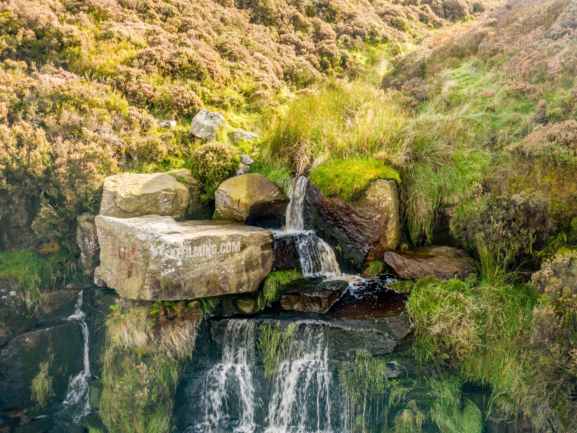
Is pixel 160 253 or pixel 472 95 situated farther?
pixel 472 95

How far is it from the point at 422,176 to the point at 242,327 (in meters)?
4.26

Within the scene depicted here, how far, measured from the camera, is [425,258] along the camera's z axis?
5.66 metres

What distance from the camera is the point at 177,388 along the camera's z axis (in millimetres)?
5494

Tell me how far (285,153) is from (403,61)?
8.30 m

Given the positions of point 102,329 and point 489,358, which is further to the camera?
point 102,329

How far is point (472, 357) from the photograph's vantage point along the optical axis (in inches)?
172

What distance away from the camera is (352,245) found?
20.7 feet

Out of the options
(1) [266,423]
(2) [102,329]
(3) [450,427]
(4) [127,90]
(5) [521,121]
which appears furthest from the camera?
(4) [127,90]

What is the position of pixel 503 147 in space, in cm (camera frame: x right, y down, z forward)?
(434, -139, 674)

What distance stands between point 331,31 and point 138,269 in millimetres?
13890

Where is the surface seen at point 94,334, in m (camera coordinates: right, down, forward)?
(-3.39, 2.07, 6.03)

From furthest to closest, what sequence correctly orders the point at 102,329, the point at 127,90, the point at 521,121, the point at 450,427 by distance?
the point at 127,90 > the point at 521,121 > the point at 102,329 > the point at 450,427

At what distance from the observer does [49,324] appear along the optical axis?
603cm

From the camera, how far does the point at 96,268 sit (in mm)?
6044

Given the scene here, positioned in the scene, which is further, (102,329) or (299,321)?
(102,329)

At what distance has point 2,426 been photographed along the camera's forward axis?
5.55 meters

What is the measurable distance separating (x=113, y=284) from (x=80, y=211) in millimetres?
1786

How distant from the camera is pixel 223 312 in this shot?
18.6ft

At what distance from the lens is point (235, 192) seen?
675 centimetres

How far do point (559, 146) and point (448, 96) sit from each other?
476 cm

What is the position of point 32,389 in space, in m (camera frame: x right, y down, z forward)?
(-4.26, 2.87, 5.76)

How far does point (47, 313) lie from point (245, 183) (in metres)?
4.21
